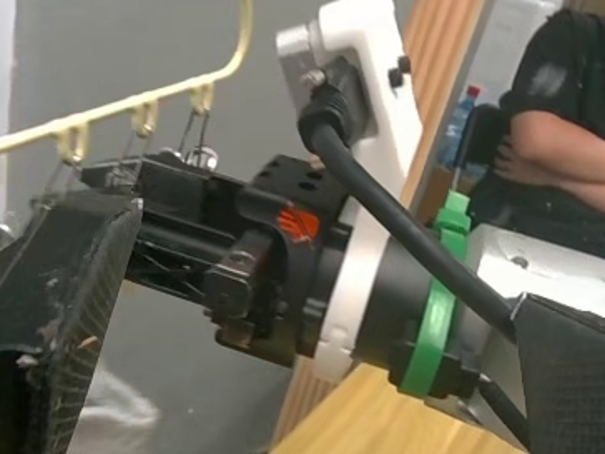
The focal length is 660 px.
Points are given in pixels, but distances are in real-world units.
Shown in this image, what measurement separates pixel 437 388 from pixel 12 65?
3.229 feet

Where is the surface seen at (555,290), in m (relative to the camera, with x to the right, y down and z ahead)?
(0.074, 0.019, 0.193)

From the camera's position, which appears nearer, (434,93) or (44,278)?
(44,278)

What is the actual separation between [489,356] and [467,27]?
1.145 feet

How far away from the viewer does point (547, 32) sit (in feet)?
3.753

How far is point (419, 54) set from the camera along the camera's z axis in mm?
508

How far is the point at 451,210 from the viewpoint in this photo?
0.214 metres

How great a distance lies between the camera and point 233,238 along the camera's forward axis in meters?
0.198

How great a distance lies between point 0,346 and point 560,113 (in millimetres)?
1147

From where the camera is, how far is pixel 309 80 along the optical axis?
17.9 centimetres

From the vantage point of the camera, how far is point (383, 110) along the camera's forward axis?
181mm

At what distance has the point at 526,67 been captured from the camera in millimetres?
1141

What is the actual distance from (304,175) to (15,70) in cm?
94.2

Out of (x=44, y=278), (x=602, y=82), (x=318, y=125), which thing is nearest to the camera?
(x=44, y=278)

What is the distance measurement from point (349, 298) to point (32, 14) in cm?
92.7

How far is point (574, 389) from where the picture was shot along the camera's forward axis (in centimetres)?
8.6

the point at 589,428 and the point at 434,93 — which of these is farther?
the point at 434,93

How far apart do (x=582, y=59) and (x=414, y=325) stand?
1052mm

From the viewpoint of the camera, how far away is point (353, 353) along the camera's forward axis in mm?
197

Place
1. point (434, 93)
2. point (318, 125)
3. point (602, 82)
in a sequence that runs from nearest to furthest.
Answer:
point (318, 125) < point (434, 93) < point (602, 82)

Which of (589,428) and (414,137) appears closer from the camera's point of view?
(589,428)

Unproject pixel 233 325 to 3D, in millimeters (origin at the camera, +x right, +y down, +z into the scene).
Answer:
(-21, 29, 195)

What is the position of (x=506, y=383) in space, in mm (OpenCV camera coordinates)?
(58, 45, 187)
